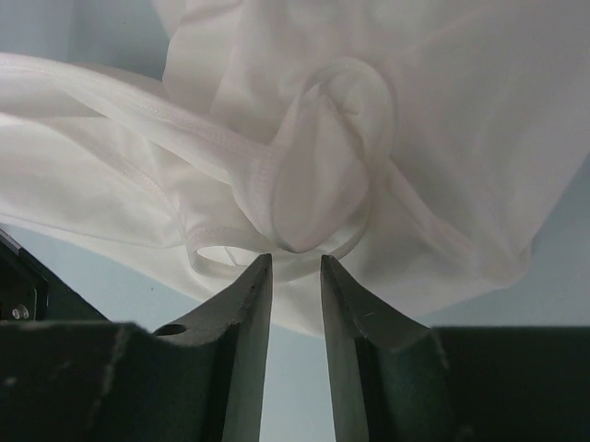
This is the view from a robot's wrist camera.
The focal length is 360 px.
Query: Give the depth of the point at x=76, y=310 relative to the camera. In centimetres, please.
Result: Around 29.6 centimetres
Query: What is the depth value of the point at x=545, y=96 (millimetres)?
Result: Around 126 millimetres
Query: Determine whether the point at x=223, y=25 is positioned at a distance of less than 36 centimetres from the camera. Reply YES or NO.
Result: YES
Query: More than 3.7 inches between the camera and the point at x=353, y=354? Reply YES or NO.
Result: NO
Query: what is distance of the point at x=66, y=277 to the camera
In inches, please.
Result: Around 11.5 inches
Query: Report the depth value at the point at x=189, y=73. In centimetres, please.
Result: Around 16.2 centimetres
